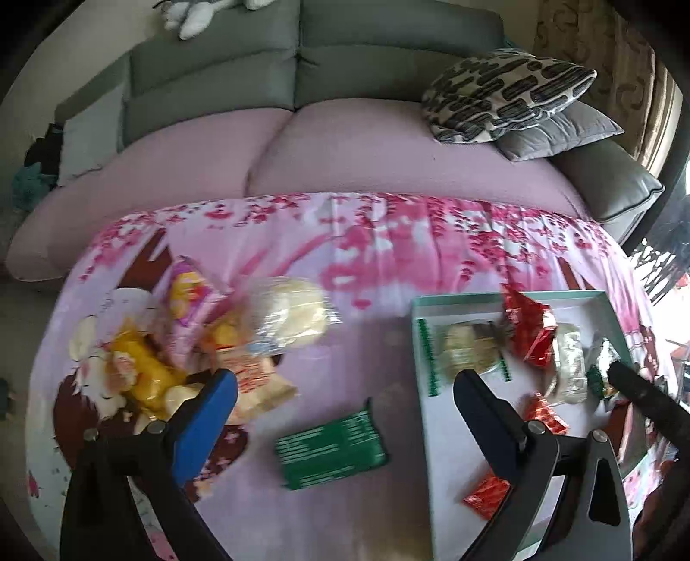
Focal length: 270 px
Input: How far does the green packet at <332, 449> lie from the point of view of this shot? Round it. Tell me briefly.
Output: Around 6 inches.
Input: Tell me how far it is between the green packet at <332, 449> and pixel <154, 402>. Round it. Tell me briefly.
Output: Estimated: 6 inches.
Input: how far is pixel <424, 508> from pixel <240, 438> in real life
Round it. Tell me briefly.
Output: Straight line: 6 inches.
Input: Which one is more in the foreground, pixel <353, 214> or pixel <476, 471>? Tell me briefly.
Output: Going with pixel <476, 471>.
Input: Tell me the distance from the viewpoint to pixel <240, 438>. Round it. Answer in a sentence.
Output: It's roughly 7 inches from the lens.
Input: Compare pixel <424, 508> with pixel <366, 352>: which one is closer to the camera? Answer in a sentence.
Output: The closer one is pixel <424, 508>.
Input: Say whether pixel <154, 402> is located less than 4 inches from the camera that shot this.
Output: No
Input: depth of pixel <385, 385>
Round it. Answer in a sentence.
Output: I'd say 8 inches.
